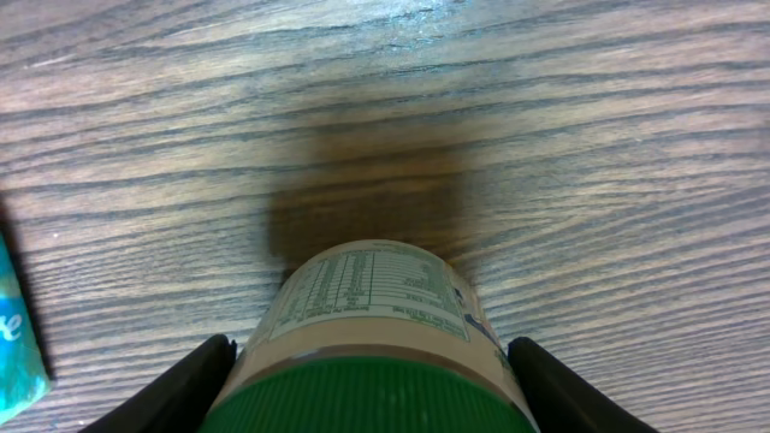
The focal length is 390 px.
Seen from the wrist camera, the small teal packet at pixel [25, 384] is offset from the fingertips by 11.4 centimetres left.
In the end effector frame, the vertical misalignment between the approach axis and the green-lidded jar at pixel [373, 356] is 2.6 centimetres up.
The gripper's vertical error to the small teal packet at pixel [25, 384], expressed in its own frame, is 3.0 centimetres down.
